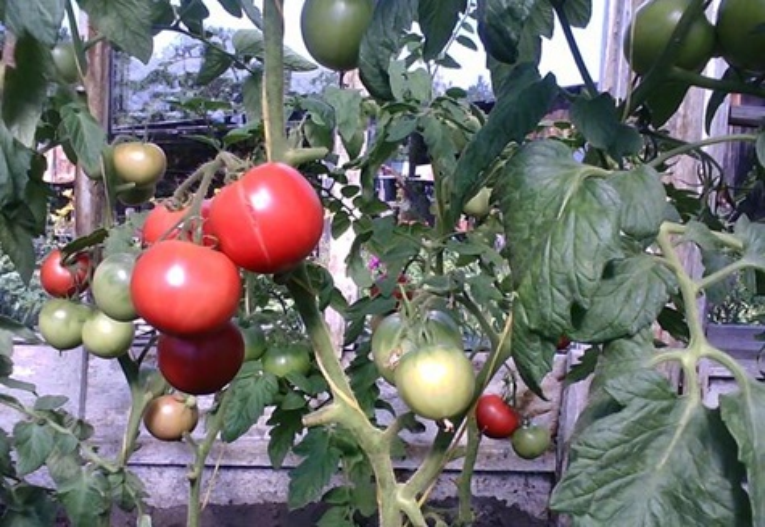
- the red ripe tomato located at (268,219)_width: 7 cm.
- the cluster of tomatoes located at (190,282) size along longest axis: 20 cm.
